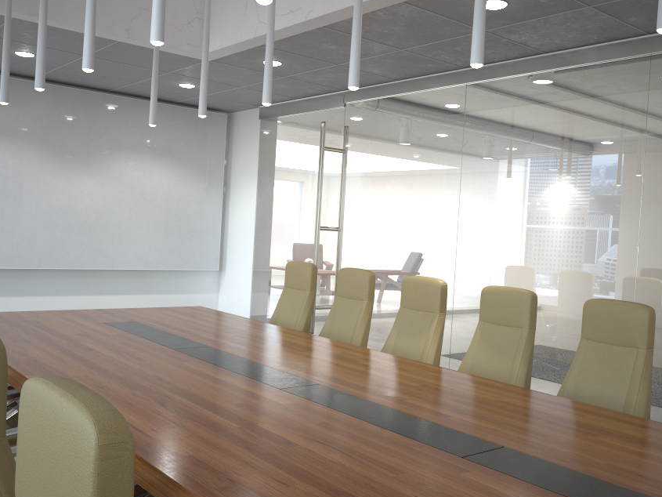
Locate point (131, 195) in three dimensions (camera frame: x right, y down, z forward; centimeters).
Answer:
(-288, -76, 1008)

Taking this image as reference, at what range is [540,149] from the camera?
6588 millimetres

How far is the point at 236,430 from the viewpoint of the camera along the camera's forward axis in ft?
9.25

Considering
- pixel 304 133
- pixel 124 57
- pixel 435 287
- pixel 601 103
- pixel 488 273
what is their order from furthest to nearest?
pixel 304 133 > pixel 124 57 > pixel 488 273 > pixel 601 103 > pixel 435 287

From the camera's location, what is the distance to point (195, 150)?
35.0 ft

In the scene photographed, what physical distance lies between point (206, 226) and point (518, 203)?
18.3 ft

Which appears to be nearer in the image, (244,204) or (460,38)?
(460,38)

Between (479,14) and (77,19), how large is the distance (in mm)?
4415

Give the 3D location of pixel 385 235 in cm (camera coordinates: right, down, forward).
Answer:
(64, -15, 824)

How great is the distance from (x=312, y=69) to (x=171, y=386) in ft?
16.7

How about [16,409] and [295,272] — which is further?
[295,272]

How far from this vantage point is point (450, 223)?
24.4 ft

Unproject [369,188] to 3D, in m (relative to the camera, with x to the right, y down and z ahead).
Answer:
(0.47, -0.73, 8.48)

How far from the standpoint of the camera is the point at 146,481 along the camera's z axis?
2410 millimetres

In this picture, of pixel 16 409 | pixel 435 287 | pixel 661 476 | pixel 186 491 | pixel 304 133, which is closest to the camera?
pixel 186 491

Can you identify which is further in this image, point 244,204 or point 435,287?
point 244,204

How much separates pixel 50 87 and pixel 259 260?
3.69 metres

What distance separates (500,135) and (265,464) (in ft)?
17.3

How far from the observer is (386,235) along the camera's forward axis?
8214 mm

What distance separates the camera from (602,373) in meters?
4.08

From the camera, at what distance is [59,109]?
370 inches

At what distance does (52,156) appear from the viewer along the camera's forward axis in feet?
30.8

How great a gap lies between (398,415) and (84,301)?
7790 millimetres
